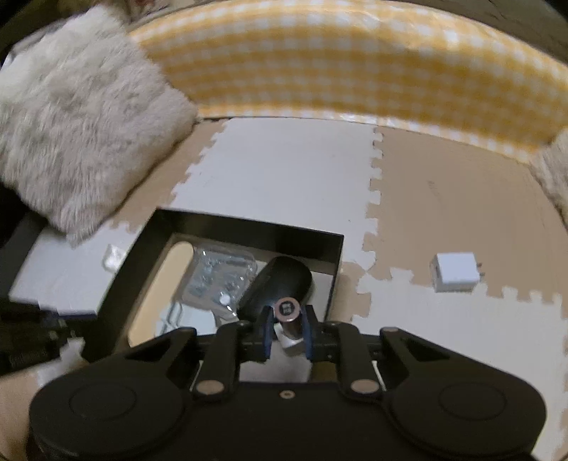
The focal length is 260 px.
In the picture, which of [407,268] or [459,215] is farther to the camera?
[459,215]

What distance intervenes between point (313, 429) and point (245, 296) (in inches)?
8.06

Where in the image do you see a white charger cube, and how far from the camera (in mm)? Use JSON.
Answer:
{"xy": [454, 271], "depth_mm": 224}

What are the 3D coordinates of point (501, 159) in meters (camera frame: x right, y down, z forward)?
(0.384, -0.156, 0.345)

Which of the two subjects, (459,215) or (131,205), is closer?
(459,215)

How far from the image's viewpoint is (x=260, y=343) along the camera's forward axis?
3.65 inches

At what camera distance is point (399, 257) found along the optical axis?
0.27 metres

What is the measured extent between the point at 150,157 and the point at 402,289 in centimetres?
42.6

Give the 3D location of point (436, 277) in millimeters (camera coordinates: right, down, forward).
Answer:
(149, 32, 239)

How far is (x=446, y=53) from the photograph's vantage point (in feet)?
0.80

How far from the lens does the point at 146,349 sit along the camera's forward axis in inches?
2.86

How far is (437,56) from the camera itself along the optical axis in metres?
0.25

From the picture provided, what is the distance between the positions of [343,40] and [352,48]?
18 mm

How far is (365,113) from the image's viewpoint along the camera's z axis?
16.19 inches

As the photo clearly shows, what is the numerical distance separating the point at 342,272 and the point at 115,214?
36.4cm

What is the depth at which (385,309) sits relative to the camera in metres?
0.24

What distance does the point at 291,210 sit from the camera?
32.3 cm

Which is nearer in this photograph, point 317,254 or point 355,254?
point 317,254
